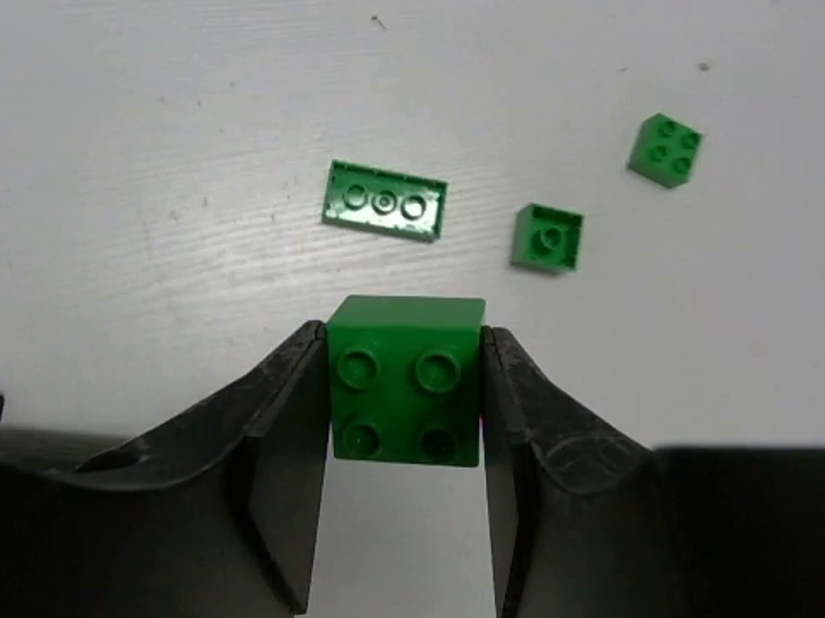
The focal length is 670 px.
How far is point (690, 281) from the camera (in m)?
0.405
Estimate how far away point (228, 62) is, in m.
0.362
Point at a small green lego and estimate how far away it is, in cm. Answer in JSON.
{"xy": [545, 231], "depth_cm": 36.7}
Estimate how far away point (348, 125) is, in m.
0.372
